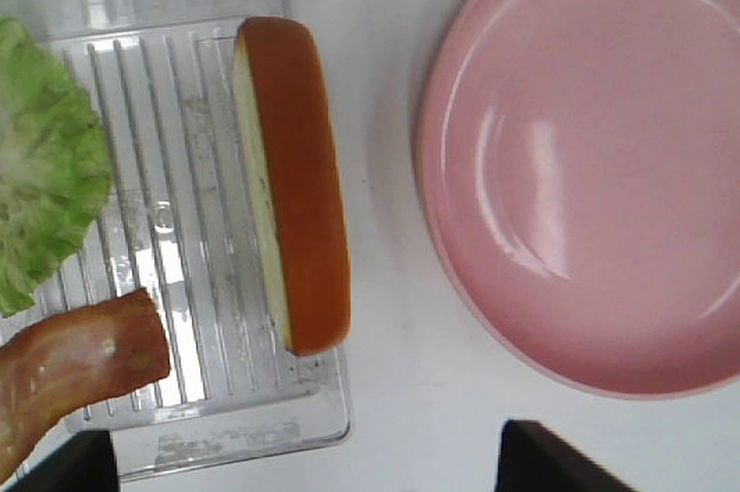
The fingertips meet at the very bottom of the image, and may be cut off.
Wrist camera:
Expressed in the hand's own frame, the displacement to the plate at pixel x=586, y=125 is 5 inches right, 1 inch up and 9 inches forward.
